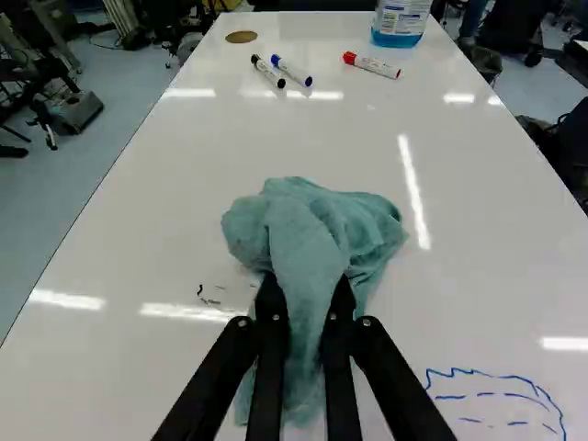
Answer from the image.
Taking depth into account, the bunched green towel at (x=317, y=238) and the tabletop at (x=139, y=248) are 20 cm apart.
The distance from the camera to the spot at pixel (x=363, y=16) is 60 cm.
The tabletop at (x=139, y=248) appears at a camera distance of 23 cm.
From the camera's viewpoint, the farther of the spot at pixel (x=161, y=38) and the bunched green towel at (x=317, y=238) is the spot at pixel (x=161, y=38).
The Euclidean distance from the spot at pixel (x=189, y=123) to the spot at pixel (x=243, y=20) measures 48 cm.
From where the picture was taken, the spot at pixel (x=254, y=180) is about 28 cm away.
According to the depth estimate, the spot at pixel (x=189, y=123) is 34 cm from the camera.
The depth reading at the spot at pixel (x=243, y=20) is 59 cm.
